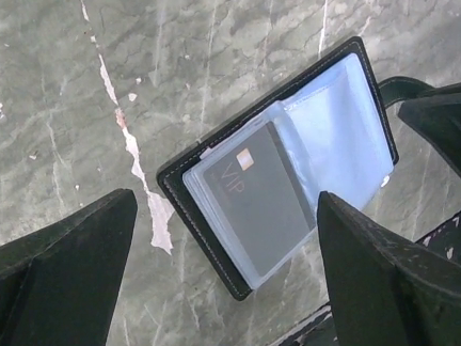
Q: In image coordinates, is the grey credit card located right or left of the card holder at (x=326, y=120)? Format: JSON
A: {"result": "left"}
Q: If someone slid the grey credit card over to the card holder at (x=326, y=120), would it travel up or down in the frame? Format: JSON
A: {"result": "up"}
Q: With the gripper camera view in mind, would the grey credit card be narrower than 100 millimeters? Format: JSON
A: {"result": true}
